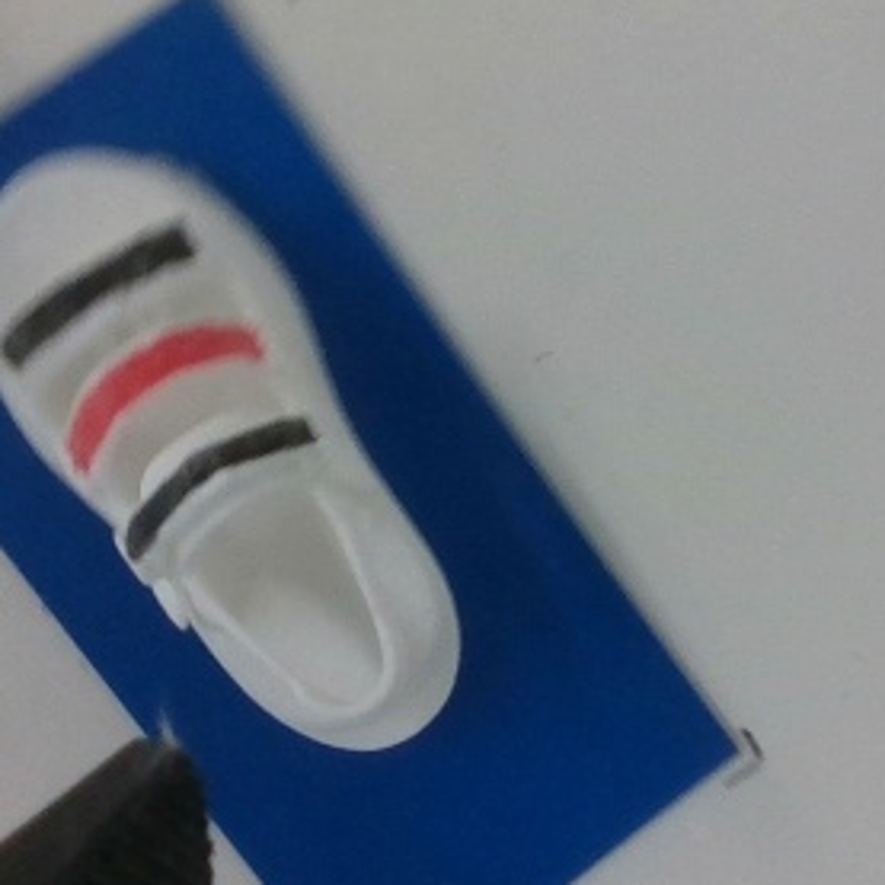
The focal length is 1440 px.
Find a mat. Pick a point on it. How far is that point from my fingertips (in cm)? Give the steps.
Where the fingertips would meet: pixel (630, 857), depth ≈ 11.9 cm
Mat: pixel (535, 682), depth ≈ 30.7 cm
Ahead = object depth - fingertip depth = 30.7 - 11.9 = 18.8 cm
Right of the fingertips ≈ -0.9 cm
Down from the fingertips ≈ 1.4 cm
Total distance = √(ahead² + right² + down²) = √(18.8² + (-0.9)² + 1.4²) = 18.9 cm
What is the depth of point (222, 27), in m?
0.296
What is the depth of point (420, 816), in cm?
30.5
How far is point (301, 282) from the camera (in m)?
0.298
